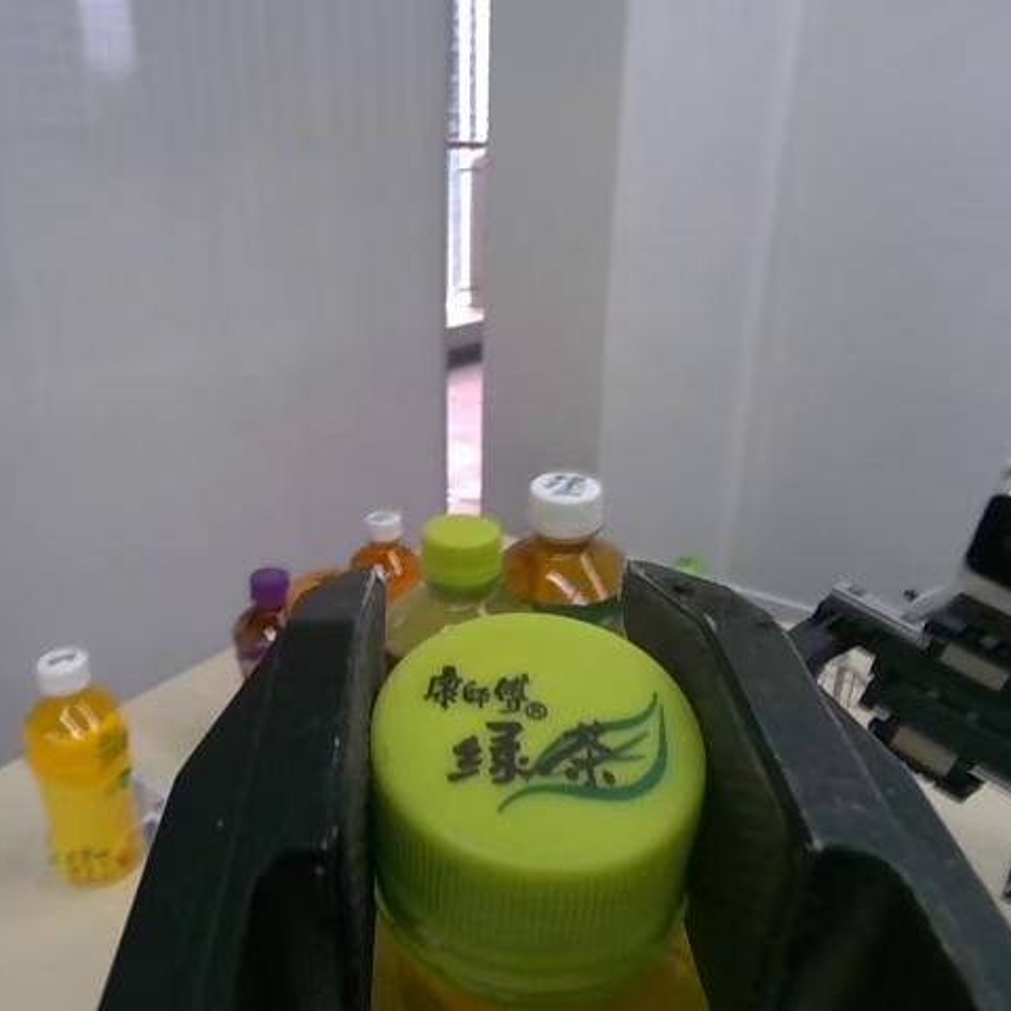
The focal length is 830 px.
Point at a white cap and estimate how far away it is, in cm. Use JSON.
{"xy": [565, 500], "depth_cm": 32.7}
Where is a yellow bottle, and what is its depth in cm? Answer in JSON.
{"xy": [78, 759], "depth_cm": 48.5}
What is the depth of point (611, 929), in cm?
6.6
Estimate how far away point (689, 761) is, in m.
0.071
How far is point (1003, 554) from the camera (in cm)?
23.8
